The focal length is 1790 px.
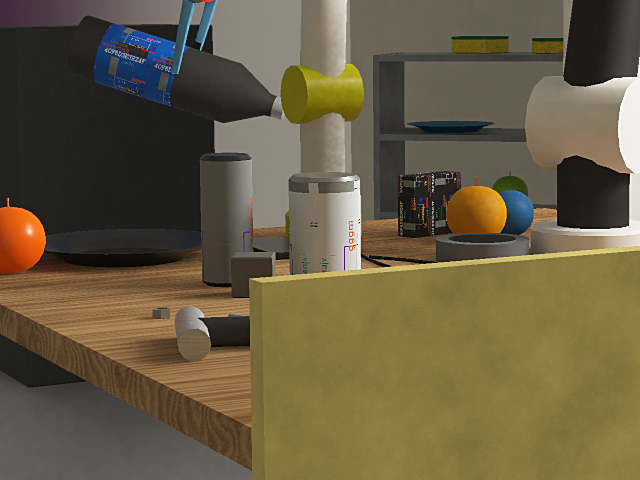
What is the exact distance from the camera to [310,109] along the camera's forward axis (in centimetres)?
213.4

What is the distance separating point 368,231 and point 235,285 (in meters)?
0.535

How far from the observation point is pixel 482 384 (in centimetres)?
123.4

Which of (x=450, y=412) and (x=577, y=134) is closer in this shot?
(x=450, y=412)

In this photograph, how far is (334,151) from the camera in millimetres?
2160

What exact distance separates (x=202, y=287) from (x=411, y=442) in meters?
0.643

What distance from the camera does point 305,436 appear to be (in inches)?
46.33

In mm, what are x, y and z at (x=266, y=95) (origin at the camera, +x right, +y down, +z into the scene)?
(-75, -202, 2501)

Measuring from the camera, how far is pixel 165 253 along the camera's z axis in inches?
76.81

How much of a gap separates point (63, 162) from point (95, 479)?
1132mm

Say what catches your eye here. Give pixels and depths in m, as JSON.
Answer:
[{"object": "bottle", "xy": [154, 79], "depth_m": 2.494}, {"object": "can", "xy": [224, 213], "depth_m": 1.810}]

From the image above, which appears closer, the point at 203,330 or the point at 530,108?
the point at 203,330

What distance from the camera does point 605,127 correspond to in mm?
1940

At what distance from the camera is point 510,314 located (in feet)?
4.062

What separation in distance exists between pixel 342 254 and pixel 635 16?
1.470 feet

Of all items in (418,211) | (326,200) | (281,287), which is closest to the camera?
(281,287)

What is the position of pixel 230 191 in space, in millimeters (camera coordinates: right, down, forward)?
(-90, -49, 1807)

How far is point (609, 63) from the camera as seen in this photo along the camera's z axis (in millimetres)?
1972
